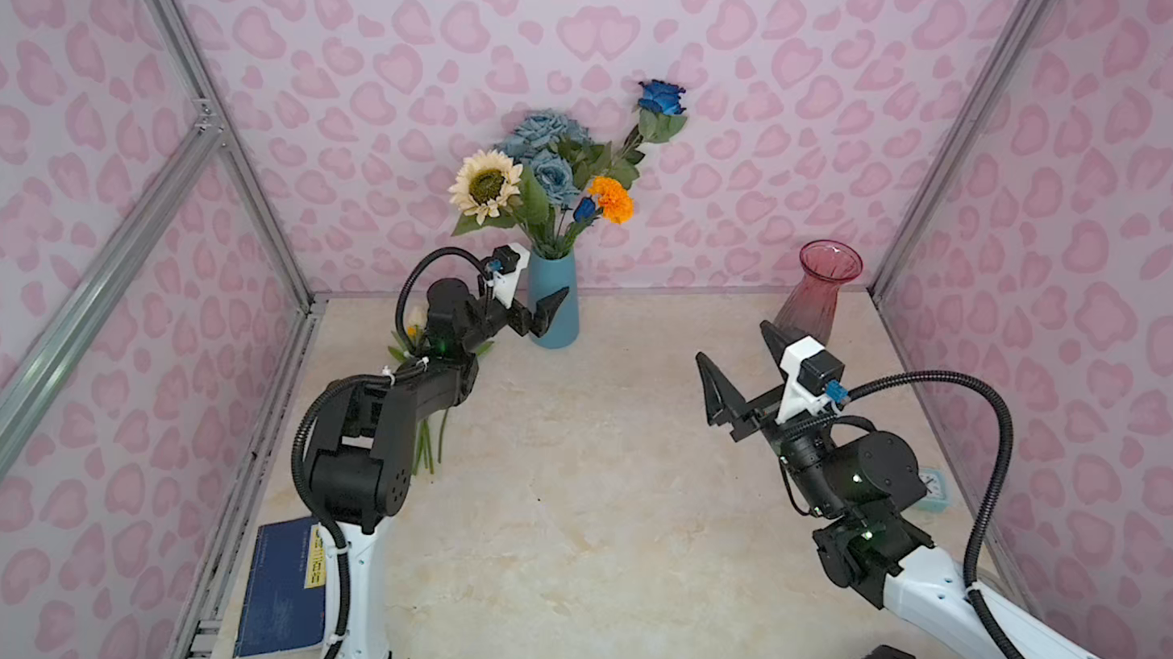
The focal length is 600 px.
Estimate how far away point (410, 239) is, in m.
1.15
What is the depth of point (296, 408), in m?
1.06
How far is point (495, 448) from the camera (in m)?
1.02
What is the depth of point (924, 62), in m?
0.92
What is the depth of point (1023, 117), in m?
0.89
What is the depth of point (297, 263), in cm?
119.1
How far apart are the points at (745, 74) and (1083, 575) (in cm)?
85.2
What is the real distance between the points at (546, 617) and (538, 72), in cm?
80.4
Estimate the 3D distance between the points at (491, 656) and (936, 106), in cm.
107.5
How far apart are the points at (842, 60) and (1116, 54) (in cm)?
32.0
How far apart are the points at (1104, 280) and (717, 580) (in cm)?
64.2
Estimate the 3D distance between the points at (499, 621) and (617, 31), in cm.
86.1
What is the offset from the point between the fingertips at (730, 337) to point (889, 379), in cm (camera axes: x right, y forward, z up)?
9.7, -14.8, -3.8
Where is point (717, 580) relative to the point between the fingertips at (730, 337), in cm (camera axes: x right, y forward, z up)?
3.6, 19.5, -34.9
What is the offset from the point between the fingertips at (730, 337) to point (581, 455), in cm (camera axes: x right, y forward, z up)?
-15.6, 32.1, -19.1
